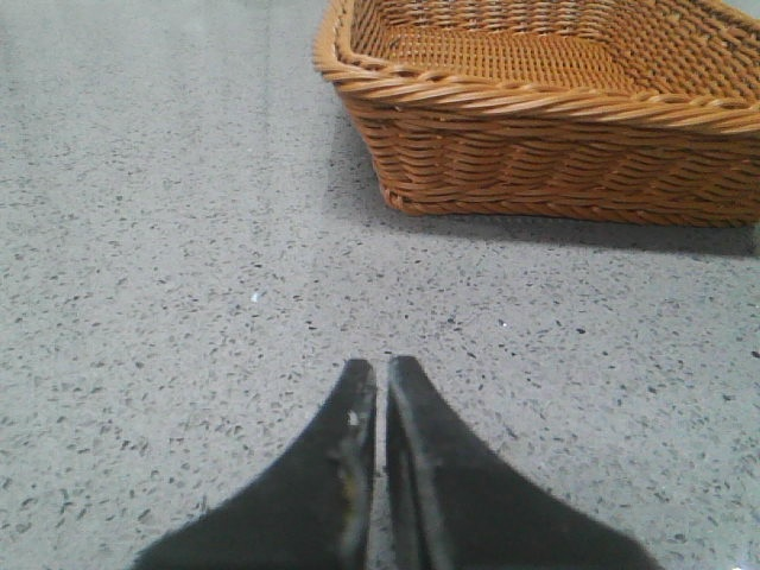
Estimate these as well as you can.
**How far does the hand have to reach forward to get level with the brown wicker basket seen at column 558, row 113? Give it in mm.**
106

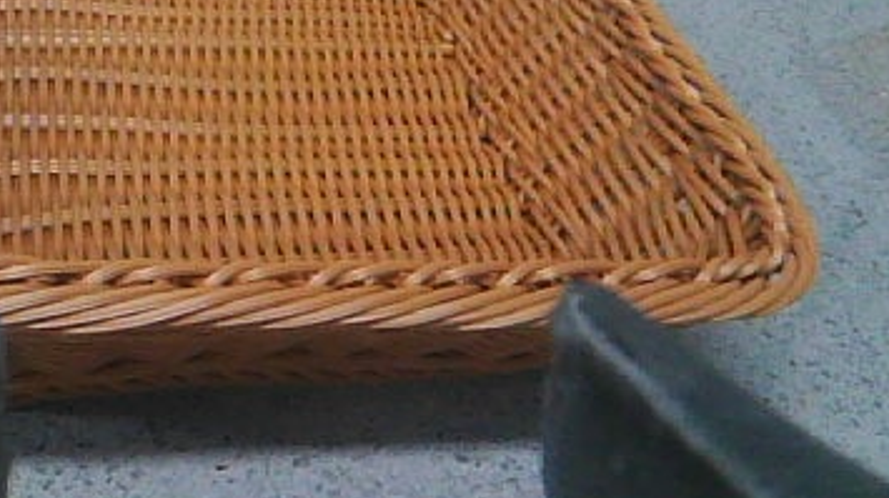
**How far does the hand have to reach forward to get level with the brown basket seen at column 299, row 289? Give it in mm.**
128

